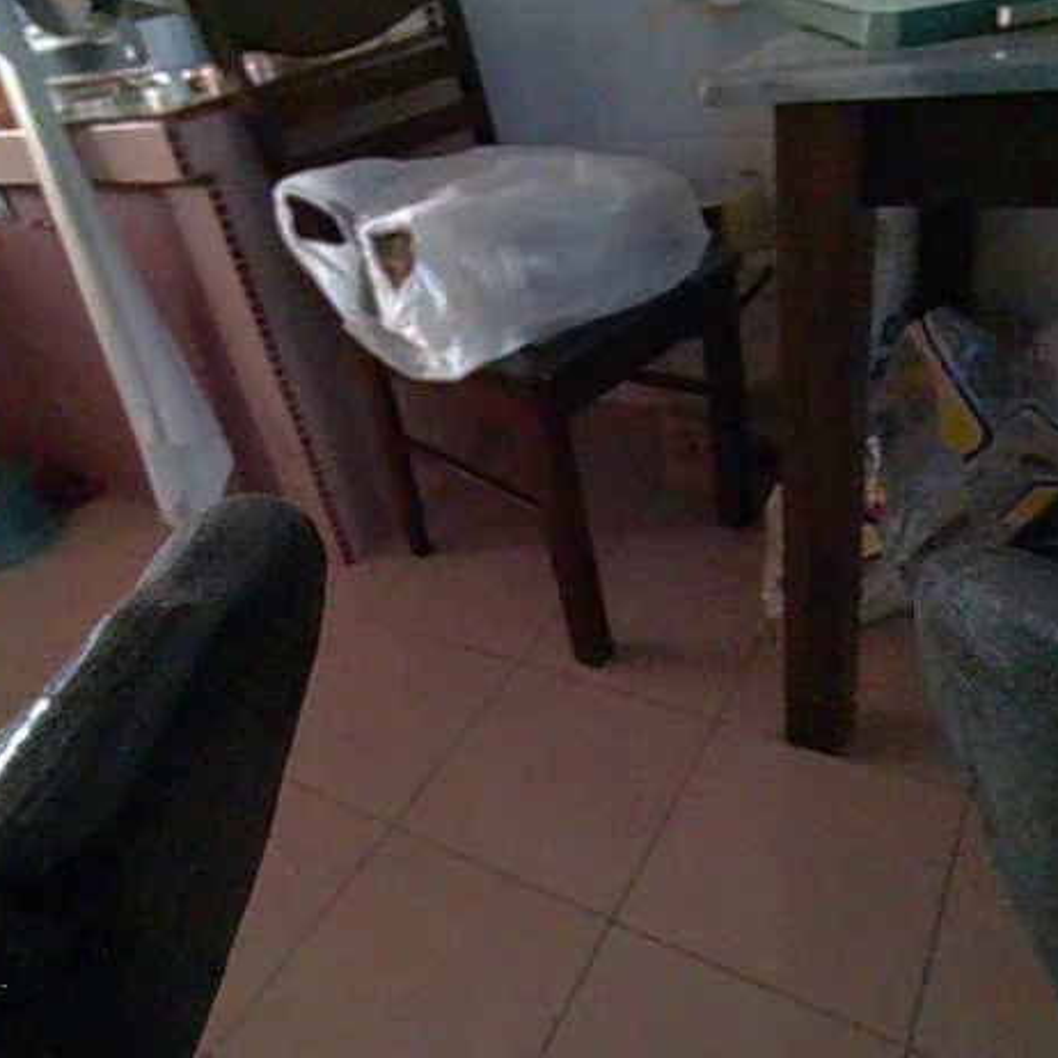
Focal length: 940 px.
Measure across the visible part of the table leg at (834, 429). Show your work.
Real size ≈ 6.6 cm
Opposite edges: (784, 429), (864, 429)
Apparent size = 864 - 784 = 80 px
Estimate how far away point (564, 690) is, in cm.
114.4
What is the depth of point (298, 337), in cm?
126.0
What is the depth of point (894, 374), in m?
1.10
